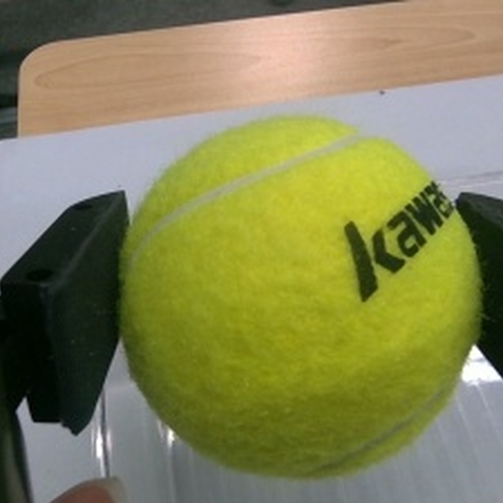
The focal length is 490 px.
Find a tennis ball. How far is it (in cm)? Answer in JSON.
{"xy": [300, 271], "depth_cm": 7.6}
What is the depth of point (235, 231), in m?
0.08
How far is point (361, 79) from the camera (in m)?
0.30
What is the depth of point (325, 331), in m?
0.08
